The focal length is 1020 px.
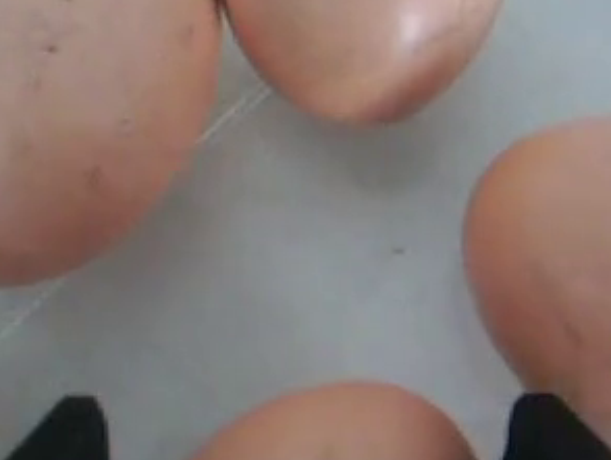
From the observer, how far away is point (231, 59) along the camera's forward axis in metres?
0.167

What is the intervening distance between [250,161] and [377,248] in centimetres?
2.5

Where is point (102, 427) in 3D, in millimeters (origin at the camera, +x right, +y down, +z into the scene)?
(-21, 21, 109)

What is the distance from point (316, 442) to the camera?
0.104m

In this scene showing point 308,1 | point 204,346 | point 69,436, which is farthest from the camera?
point 204,346

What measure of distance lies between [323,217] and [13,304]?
0.049 metres

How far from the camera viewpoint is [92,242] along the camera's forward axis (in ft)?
0.428

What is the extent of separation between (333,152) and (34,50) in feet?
0.190

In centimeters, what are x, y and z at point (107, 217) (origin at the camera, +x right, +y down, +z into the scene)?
(-2.5, -0.2, 12.9)

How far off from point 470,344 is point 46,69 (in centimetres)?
7.4

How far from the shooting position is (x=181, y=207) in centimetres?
16.1

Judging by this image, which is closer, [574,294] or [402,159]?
[574,294]

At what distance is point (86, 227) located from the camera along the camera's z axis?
128 mm

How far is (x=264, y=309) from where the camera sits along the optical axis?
6.15 inches

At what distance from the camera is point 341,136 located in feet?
0.536

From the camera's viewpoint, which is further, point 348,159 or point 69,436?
point 348,159

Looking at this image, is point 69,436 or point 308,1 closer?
point 69,436

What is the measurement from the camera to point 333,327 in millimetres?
155

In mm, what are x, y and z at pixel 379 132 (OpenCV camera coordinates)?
(12, -16, 163)

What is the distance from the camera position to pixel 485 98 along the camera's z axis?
0.164 meters

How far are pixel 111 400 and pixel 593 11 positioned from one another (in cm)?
9.9

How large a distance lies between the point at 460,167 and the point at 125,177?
0.190 ft

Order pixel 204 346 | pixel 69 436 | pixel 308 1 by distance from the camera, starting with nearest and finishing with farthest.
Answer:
1. pixel 69 436
2. pixel 308 1
3. pixel 204 346
